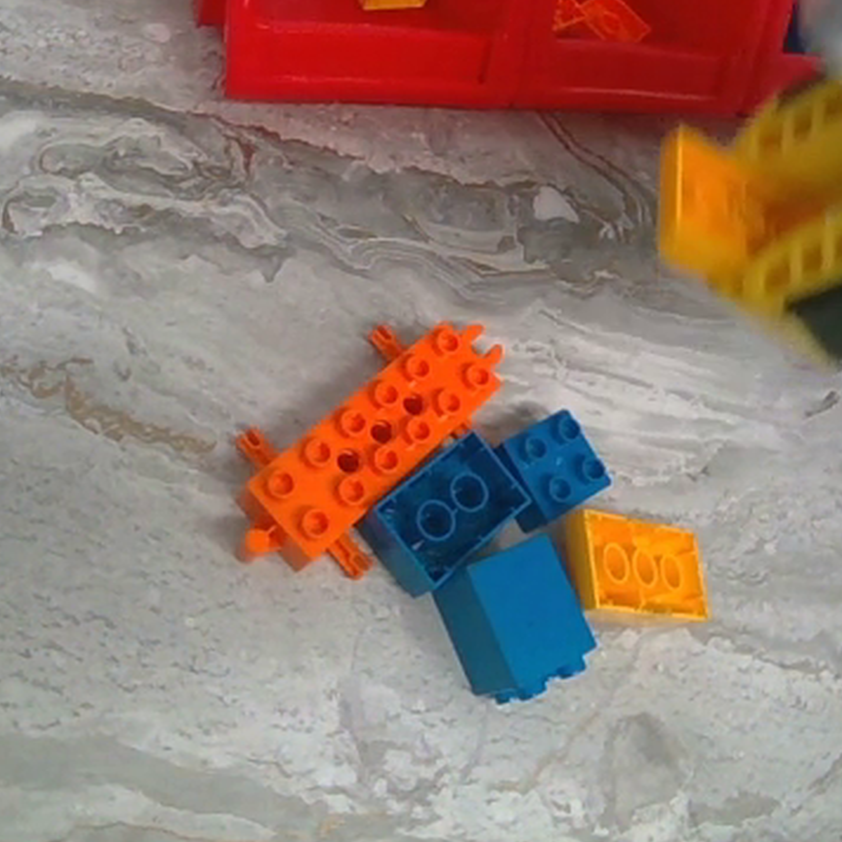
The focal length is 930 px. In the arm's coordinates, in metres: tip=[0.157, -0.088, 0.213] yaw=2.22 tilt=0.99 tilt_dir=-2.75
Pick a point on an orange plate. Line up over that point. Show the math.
Orange plate: at (373, 444)
Spot straight below the gripper: (166, 756)
Gap right in the picture ≈ 0.054 m
Gap up in the picture ≈ 0.094 m
Picture right, in the arm's axes = (cos(yaw), sin(yaw)) = (cos(2.22), sin(2.22)) = (-0.605, 0.797)
Picture up, in the arm's axes = (-sin(yaw), cos(yaw)) = (-0.797, -0.605)
Move = gap right * picture right + gap up * picture up = 0.054 * (-0.605, 0.797) + 0.094 * (-0.797, -0.605) = (-0.108, -0.014) m
New position = tip + move = (0.157, -0.088) + (-0.108, -0.014) = (0.049, -0.102) m
Length of the move = sqrt((-0.108)^2 + (-0.014)^2) = 0.109 m
Lined up already (within 0.02 m)? 0.109 >= 0.02, so no
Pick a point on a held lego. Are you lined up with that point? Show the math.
Held lego: at (781, 201)
Spot straight below the gripper: (166, 756)
Gap right in the picture ≈ 0.149 m
Gap up in the picture ≈ 0.148 m
Picture right, in the arm's axes = (cos(yaw), sin(yaw)) = (cos(2.22), sin(2.22)) = (-0.605, 0.797)
Picture up, in the arm's axes = (-sin(yaw), cos(yaw)) = (-0.797, -0.605)
Move = gap right * picture right + gap up * picture up = 0.149 * (-0.605, 0.797) + 0.148 * (-0.797, -0.605) = (-0.208, 0.029) m
New position = tip + move = (0.157, -0.088) + (-0.208, 0.029) = (-0.051, -0.059) m
Length of the move = sqrt((-0.208)^2 + 0.029^2) = 0.210 m
Lined up (within 0.02 m)? 0.210 >= 0.02, so no
